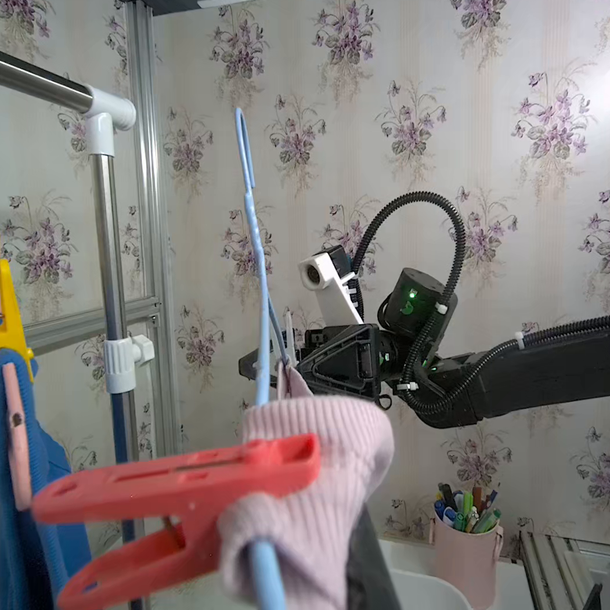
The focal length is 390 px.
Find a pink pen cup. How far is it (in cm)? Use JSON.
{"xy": [465, 551], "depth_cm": 55.7}
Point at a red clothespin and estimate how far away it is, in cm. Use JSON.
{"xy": [190, 486], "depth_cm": 7.3}
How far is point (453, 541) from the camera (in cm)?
56.6
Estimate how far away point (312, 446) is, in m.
0.080
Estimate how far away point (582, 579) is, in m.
0.619
